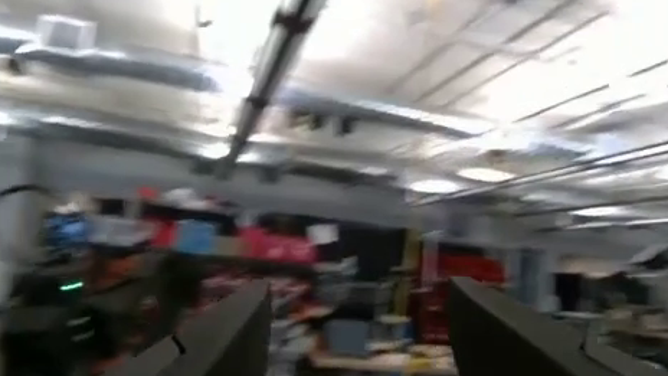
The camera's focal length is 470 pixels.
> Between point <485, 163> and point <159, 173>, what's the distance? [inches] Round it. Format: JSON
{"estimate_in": 133}
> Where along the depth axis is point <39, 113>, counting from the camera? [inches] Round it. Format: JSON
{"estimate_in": 170}
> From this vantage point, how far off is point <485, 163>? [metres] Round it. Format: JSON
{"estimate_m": 4.92}
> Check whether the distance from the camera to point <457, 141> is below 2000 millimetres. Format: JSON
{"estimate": false}
